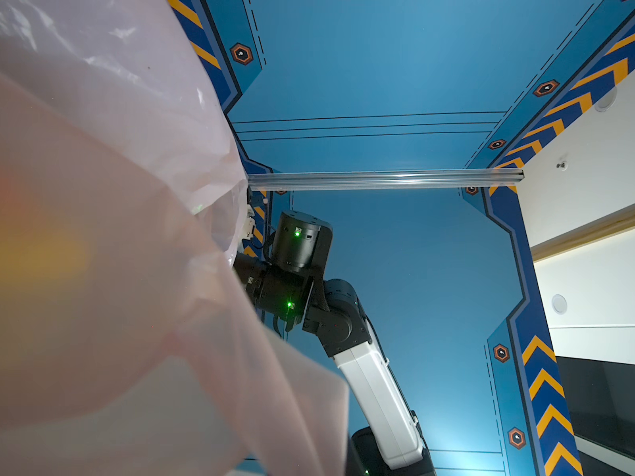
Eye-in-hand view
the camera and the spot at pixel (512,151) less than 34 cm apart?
no

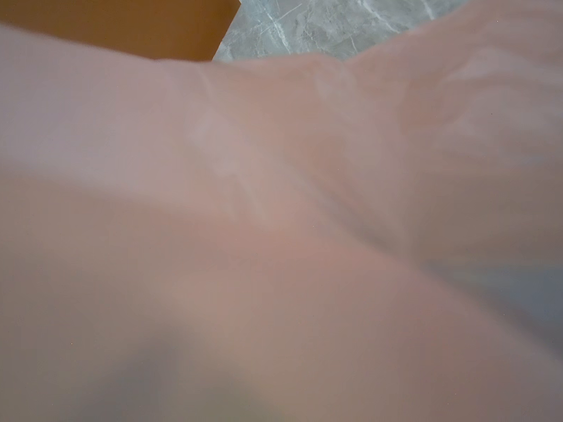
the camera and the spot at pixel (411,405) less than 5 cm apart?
no

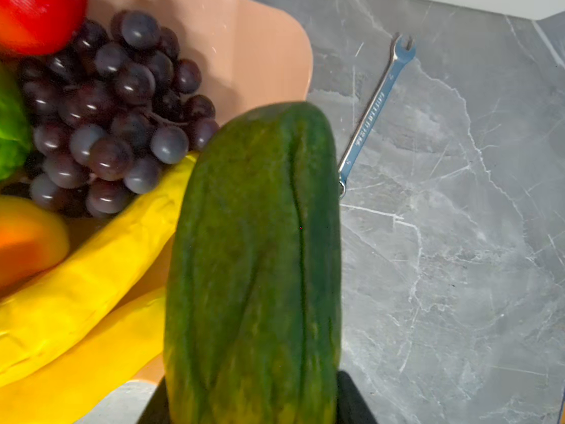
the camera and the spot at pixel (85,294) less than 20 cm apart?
yes

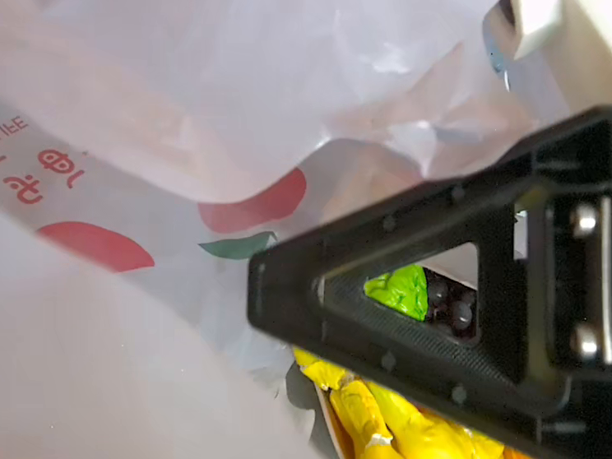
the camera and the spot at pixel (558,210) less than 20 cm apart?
yes

